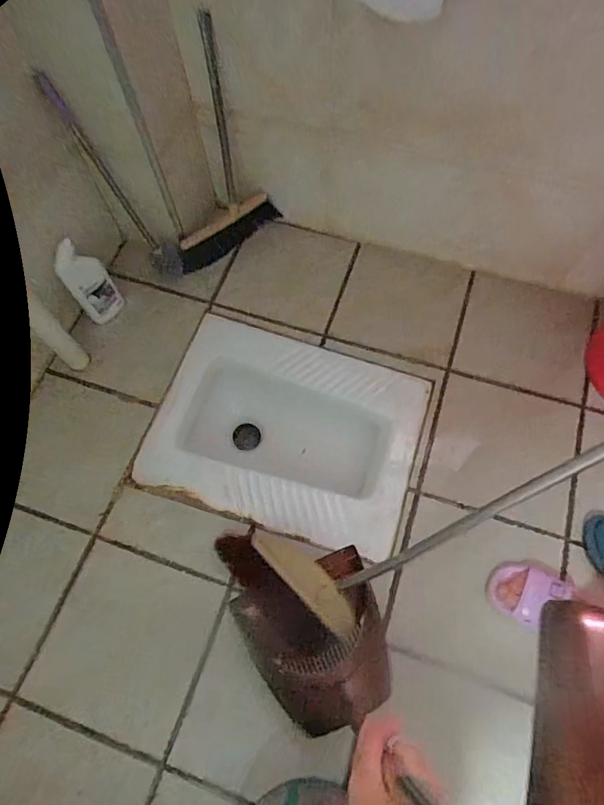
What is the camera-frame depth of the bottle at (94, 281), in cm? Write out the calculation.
Edges: (59, 243), (116, 316)
Actual span parallel to the image plane: about 21.4 cm
Span in pixels = sqrt((116 - 59)^2 + (316 - 243)^2) = 93 px
Focal length: about 470 px
Depth = focal length * actual span / span in pixels = 470 * 21.4 / 93 = 108.2 cm
